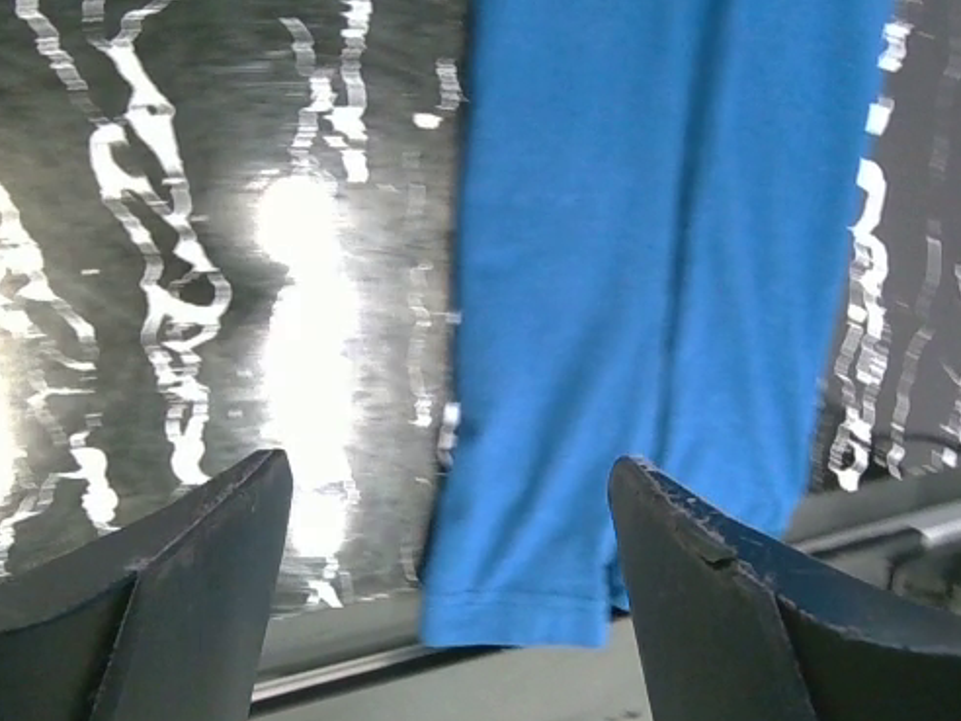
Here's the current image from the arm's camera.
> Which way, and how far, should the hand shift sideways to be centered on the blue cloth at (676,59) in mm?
right 90
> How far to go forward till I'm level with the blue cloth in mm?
223
